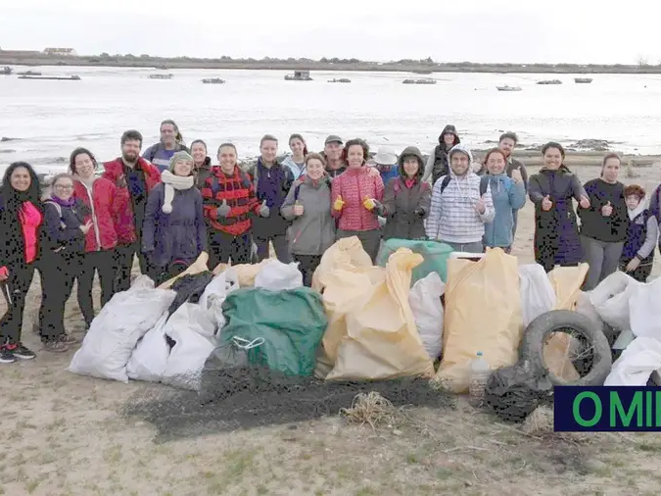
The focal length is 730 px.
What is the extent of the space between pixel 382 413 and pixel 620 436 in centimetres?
123

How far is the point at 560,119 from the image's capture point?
35498 millimetres

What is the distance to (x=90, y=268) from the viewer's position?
5.42 meters

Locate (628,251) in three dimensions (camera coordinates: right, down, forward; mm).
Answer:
(2243, 26, 5431)

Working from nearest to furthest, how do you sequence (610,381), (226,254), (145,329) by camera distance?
1. (610,381)
2. (145,329)
3. (226,254)

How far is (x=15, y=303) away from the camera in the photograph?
195 inches

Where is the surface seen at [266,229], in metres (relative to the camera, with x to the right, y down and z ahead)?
(-0.51, -0.15, 5.95)

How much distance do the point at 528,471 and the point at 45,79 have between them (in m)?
74.1

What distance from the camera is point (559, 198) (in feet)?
17.9

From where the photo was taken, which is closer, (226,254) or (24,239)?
(24,239)

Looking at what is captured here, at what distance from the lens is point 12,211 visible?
4.88 meters

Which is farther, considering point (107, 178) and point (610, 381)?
point (107, 178)

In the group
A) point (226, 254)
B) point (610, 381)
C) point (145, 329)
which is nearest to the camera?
point (610, 381)

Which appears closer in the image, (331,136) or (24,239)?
(24,239)

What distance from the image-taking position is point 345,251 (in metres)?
5.23

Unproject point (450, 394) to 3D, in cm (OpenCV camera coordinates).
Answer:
(70, 85, 422)

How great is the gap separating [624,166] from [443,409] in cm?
1314

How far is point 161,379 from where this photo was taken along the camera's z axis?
4.53 meters

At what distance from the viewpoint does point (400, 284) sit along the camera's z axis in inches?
171

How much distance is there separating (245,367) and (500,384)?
1.45 meters

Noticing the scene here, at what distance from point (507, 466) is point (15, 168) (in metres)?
3.60

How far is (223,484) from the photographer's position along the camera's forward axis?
3346 millimetres

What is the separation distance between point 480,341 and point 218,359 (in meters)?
1.52
